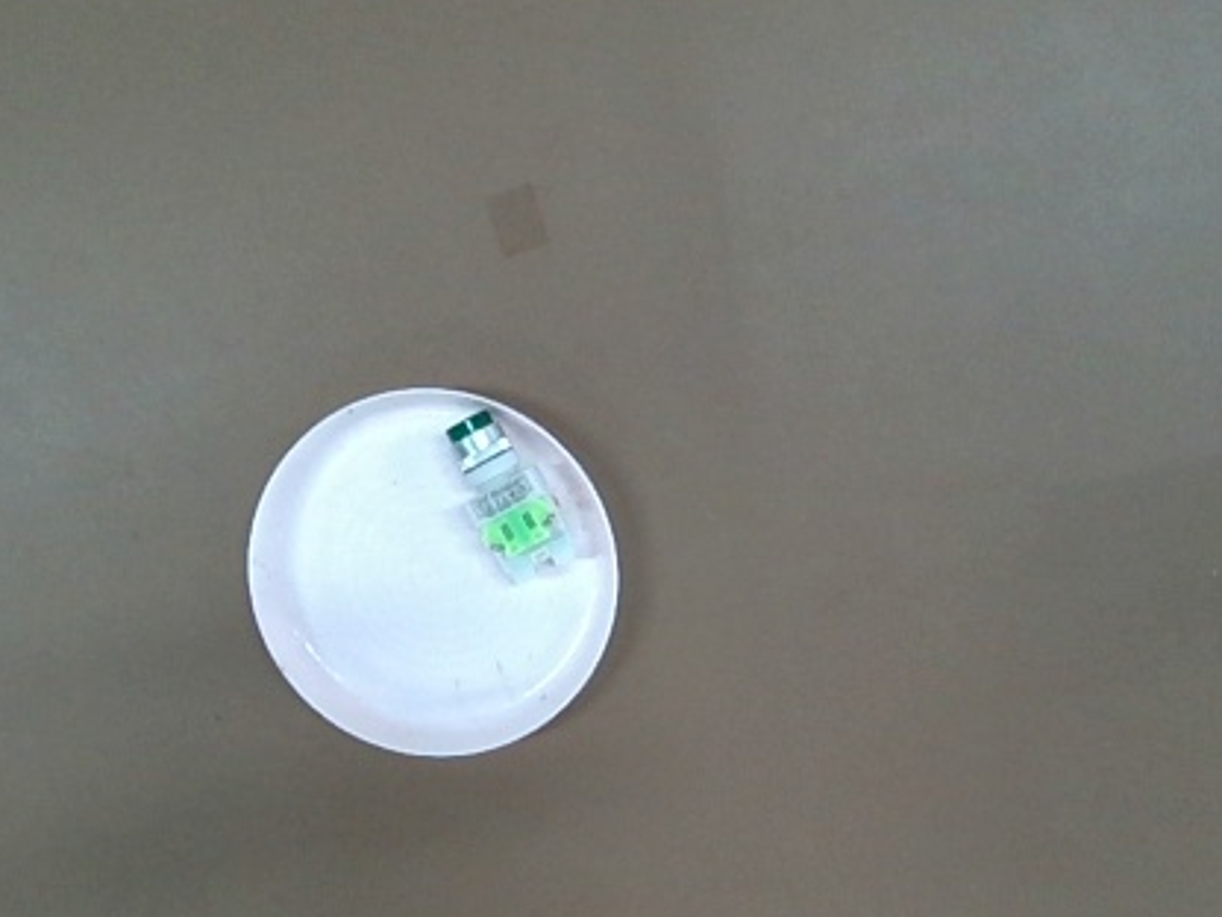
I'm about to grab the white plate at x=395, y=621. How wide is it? About 18.4 cm.
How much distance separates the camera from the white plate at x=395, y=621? About 58.1 cm.
